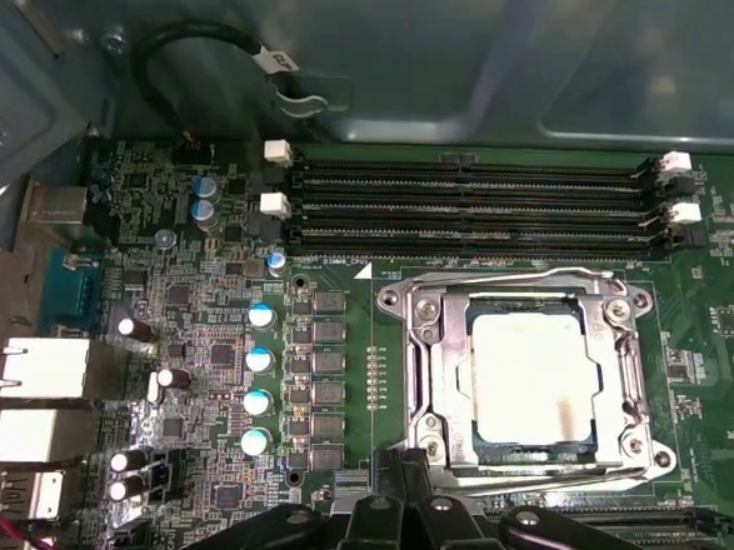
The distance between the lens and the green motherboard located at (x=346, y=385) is 0.173m.
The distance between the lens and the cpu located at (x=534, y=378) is 0.168m.
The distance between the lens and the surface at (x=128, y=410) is 0.166m.
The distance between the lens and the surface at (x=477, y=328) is 0.172m.
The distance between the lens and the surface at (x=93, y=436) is 0.160m.
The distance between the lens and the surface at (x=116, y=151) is 0.191m.
